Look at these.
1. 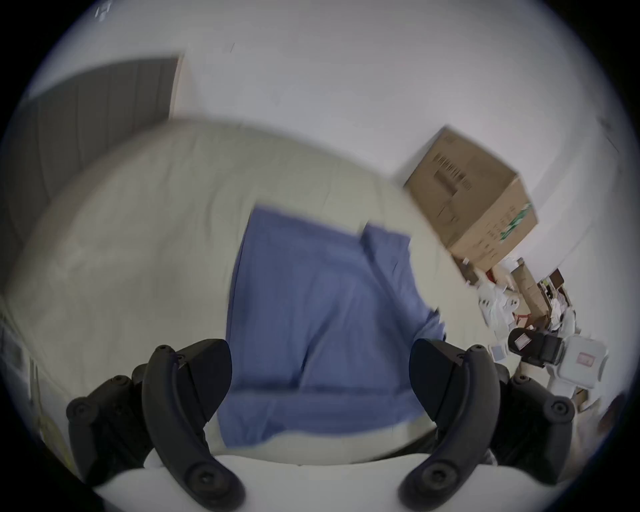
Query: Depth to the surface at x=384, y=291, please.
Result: About 41.3 centimeters
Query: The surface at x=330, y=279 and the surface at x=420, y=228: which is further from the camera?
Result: The surface at x=420, y=228
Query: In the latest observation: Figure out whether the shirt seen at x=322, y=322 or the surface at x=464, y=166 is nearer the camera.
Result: The shirt seen at x=322, y=322
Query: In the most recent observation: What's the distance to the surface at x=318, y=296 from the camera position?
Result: About 33.8 centimeters
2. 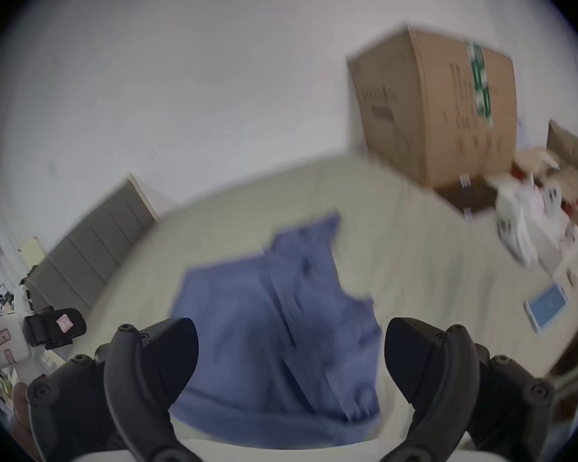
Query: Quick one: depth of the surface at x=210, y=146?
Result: About 101.1 centimeters
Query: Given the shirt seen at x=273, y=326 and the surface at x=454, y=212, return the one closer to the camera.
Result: The shirt seen at x=273, y=326
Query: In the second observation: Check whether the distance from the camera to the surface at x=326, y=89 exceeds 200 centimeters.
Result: No
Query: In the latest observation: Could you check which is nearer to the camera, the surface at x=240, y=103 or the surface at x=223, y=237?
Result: The surface at x=223, y=237
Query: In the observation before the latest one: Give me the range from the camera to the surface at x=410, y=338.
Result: About 34.7 centimeters
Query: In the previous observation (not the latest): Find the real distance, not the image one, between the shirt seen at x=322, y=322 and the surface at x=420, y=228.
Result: About 67.4 centimeters
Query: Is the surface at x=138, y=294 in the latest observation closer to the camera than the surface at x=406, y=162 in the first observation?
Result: Yes
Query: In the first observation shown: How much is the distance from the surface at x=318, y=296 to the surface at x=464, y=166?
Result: About 94.5 centimeters
